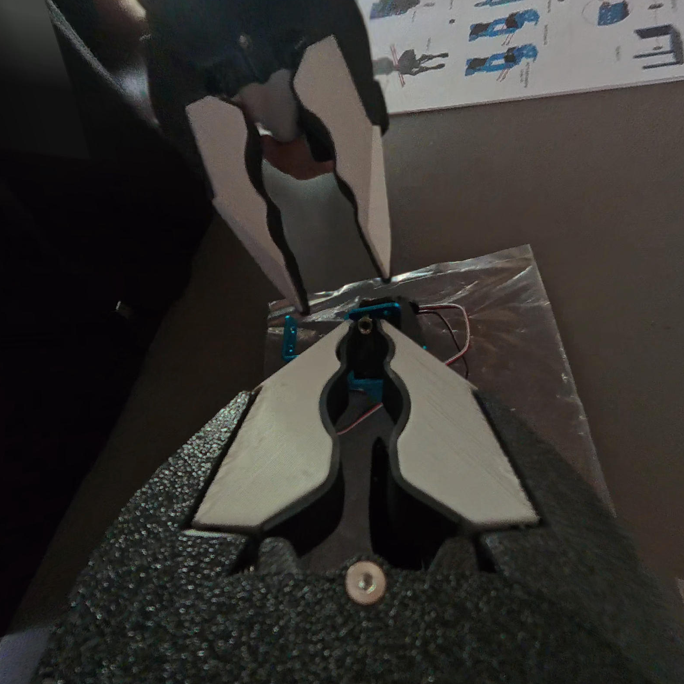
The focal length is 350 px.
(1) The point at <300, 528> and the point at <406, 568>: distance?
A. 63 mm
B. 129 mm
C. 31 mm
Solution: B.
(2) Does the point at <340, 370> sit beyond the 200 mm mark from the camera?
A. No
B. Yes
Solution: A.
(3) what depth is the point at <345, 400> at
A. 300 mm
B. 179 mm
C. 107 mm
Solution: C.
